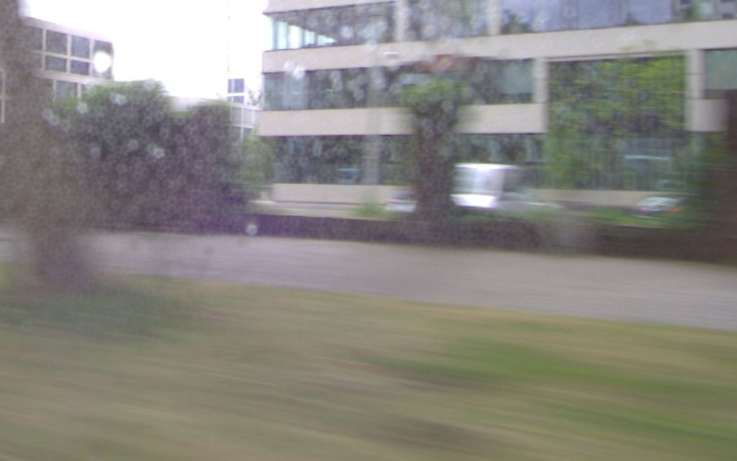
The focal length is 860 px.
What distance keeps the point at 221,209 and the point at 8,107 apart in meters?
9.80

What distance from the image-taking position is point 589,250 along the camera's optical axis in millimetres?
14569

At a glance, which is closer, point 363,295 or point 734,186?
point 363,295

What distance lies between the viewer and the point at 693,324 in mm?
8873

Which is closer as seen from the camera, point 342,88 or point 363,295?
point 363,295

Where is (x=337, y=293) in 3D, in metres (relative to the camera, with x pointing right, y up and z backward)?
(-0.38, -0.67, -9.85)

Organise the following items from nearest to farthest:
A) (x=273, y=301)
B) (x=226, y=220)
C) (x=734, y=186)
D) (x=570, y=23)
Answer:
(x=273, y=301), (x=734, y=186), (x=226, y=220), (x=570, y=23)

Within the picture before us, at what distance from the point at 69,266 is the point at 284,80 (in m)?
48.4

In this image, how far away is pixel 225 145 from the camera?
677 inches

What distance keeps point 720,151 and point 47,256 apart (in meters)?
10.4

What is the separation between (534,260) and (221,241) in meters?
5.37

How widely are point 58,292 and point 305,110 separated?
47504 mm

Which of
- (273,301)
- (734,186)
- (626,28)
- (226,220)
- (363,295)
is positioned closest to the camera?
(273,301)

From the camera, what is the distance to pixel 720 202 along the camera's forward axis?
45.5 ft

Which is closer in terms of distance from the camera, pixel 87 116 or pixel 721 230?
pixel 721 230

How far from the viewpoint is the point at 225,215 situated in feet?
55.9

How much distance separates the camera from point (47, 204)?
740cm

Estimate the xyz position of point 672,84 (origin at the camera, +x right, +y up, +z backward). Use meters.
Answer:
(15.16, 7.24, -46.44)

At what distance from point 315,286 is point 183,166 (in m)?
8.00

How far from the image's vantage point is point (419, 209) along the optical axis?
15612 millimetres

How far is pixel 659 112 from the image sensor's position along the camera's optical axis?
1872 inches

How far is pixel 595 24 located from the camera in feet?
176

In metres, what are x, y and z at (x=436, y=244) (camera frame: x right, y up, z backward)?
(1.12, -0.22, -15.49)
